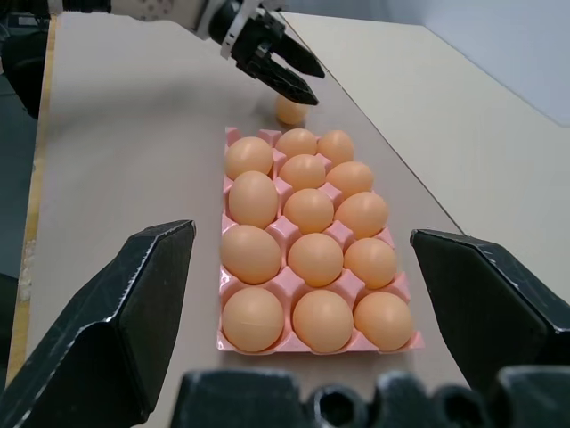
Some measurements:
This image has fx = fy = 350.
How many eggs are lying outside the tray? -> There is one egg outside the tray.
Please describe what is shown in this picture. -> A pink tray filled with brown eggs rests on a light-coloured table between the black jaws of a gripper, while another robotic arm reaches in from the top.
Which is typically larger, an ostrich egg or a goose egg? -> An ostrich egg is typically larger than a goose egg.
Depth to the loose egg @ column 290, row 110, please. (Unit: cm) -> 40.9 centimeters
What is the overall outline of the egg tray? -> Rectangular
